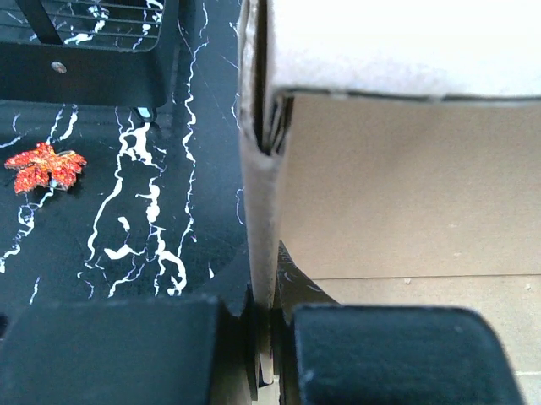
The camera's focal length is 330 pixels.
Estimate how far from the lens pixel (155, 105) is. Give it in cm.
24.0 centimetres
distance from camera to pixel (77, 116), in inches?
9.9 inches
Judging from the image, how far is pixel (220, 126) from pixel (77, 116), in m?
0.109 metres
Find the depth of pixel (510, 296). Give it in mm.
216 millimetres
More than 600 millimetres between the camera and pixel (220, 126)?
no
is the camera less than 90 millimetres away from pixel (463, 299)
no
